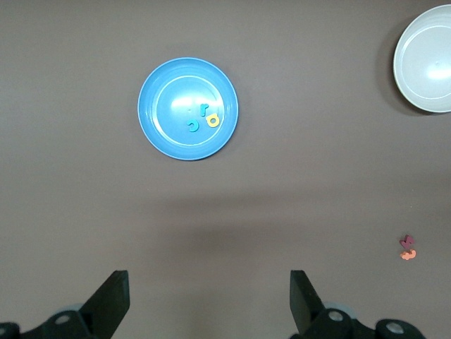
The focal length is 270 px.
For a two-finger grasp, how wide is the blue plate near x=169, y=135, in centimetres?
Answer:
About 19.7cm across.
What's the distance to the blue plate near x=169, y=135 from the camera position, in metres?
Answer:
It's roughly 0.556m from the lens.
